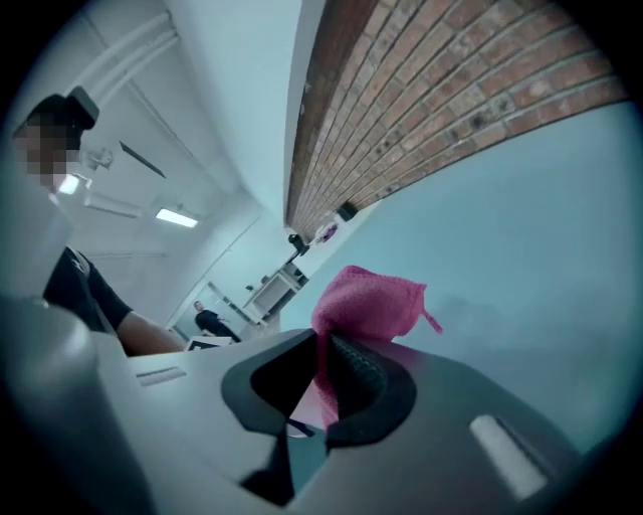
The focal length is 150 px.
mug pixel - can't see any mug
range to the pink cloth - 100 mm
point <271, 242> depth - 3787 mm
